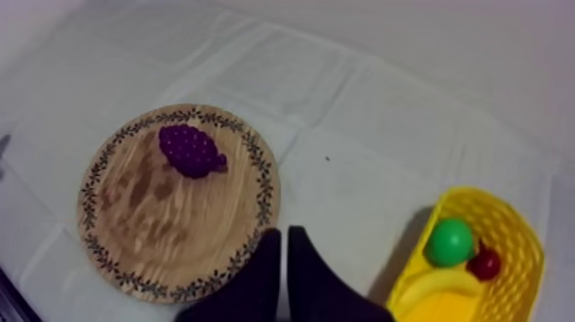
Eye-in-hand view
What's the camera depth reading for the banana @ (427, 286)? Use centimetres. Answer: 37.2
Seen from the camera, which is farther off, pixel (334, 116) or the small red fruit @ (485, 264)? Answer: pixel (334, 116)
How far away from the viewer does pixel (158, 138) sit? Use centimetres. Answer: 48.1
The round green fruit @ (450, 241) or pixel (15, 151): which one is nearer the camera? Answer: round green fruit @ (450, 241)
